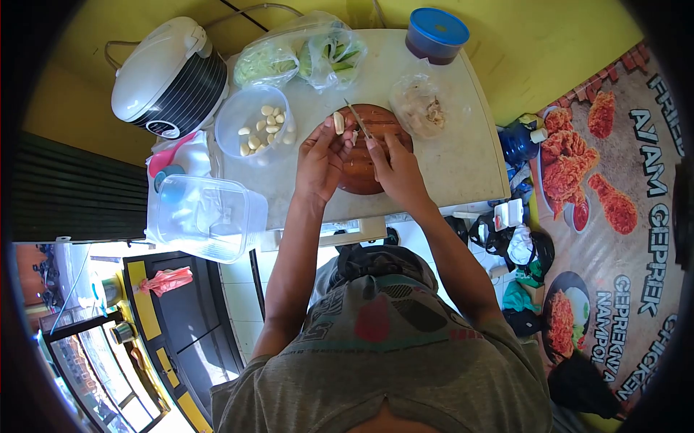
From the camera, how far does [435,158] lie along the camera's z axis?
44.0cm

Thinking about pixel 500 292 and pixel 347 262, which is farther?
pixel 500 292

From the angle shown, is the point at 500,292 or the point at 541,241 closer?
the point at 541,241

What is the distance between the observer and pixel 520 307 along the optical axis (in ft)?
3.677

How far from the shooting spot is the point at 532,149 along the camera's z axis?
1035mm

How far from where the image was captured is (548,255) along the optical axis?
1018 mm

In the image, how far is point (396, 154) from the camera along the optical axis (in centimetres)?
31.3

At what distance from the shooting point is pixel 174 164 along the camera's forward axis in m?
0.440

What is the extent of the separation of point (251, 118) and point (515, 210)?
5.092 feet

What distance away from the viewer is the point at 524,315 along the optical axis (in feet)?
3.609

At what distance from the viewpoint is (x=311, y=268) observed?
0.353 metres

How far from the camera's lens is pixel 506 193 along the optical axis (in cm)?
43.6

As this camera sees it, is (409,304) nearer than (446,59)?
Yes

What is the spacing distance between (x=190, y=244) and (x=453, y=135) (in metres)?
0.698

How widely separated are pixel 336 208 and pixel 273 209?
13.2 centimetres

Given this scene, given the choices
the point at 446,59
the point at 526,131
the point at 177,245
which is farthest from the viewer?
the point at 526,131

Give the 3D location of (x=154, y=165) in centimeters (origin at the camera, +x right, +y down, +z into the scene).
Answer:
(-53.2, -12.9, 41.3)

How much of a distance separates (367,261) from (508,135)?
1.362 metres

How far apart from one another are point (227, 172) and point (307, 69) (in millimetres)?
281

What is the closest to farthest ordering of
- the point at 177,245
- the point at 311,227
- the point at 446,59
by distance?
the point at 311,227 < the point at 446,59 < the point at 177,245

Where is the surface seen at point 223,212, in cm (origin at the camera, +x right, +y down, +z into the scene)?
(-28.3, -0.2, 43.2)

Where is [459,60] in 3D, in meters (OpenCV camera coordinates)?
(0.296, -0.419, 0.447)

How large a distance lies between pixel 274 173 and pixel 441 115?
382mm
